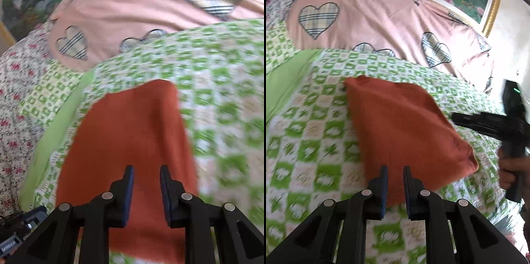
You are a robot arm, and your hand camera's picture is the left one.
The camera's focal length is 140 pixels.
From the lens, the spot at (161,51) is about 36.1 centimetres away.
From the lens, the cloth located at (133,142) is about 20.1 centimetres away.
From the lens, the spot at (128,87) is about 37.5 centimetres away.
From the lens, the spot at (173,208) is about 7.0 centimetres away.
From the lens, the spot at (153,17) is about 34.6 centimetres away.
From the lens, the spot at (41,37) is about 56.6 centimetres away.
